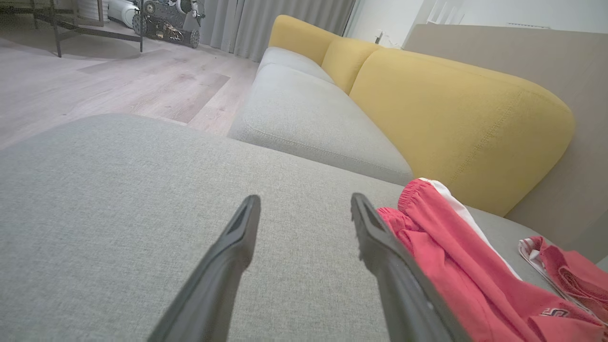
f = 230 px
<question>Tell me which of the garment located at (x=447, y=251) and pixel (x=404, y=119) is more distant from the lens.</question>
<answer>pixel (x=404, y=119)</answer>
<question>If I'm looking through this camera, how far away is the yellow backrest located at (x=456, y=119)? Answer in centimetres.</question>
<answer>66.4 centimetres</answer>
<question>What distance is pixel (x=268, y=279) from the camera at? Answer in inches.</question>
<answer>8.0 inches</answer>
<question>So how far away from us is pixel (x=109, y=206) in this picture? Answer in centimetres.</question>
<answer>21.5 centimetres</answer>
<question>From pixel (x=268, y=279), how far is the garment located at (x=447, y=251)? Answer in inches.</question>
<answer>7.4 inches</answer>
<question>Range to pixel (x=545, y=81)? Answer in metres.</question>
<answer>0.733 metres</answer>
